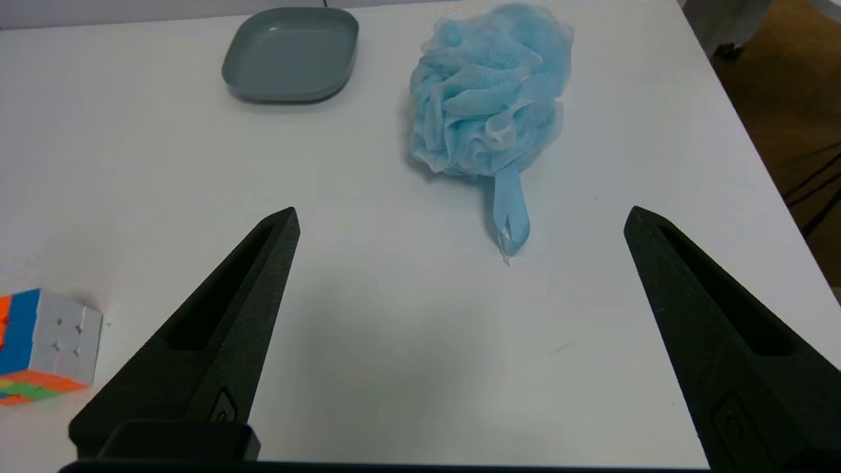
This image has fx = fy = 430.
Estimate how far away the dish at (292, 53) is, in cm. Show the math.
True size ≈ 13.1 cm
Opposite edges: (225, 55), (355, 55)
Size in the image = 355 − 225 = 130 px
Depth = focal length × true size / size in the image = 430 × 13.1 / 130 = 43.3 cm
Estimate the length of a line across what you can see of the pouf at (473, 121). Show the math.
True size ≈ 11.4 cm
Opposite edges: (413, 111), (556, 136)
Size in the image = √((556 − 413)² + (136 − 111)²) = 145 px
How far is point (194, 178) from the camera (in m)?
0.384
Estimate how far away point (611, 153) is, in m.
0.376
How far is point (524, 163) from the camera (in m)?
0.350
